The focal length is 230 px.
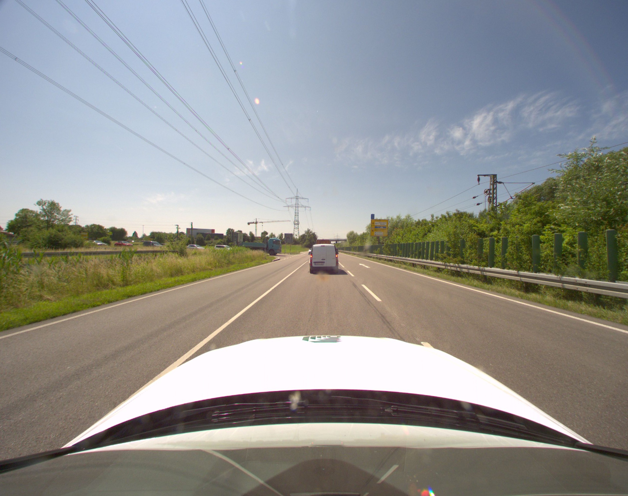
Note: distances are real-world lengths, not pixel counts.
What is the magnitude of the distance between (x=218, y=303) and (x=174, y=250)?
27454 millimetres

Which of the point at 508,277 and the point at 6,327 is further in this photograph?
the point at 508,277

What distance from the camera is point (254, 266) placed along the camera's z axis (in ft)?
67.7

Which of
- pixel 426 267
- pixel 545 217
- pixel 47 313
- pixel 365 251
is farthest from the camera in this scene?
pixel 365 251

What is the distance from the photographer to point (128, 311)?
19.3 feet

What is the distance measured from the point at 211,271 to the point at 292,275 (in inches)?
201

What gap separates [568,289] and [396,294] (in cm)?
447

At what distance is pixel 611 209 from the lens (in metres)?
8.18

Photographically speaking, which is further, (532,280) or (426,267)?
(426,267)

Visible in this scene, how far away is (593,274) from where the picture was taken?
592 centimetres

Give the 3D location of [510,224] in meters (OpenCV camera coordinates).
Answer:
(10.06, -1.14, 12.31)

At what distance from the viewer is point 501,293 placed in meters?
7.67

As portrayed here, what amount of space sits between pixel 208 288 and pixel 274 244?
3688 centimetres

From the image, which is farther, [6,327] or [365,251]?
[365,251]

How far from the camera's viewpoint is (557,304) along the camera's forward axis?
610cm

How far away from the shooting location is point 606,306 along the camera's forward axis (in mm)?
5676

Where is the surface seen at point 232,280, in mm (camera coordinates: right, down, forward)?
(-4146, 1626, 11318)

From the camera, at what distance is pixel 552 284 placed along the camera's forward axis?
6.68 metres

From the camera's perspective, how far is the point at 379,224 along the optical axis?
3484cm

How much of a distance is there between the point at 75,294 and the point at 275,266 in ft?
43.9

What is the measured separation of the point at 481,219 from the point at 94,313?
18878 mm

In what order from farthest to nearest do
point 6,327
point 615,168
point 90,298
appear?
point 615,168, point 90,298, point 6,327

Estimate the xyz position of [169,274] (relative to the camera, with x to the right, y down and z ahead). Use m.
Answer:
(-7.92, 1.44, 12.49)
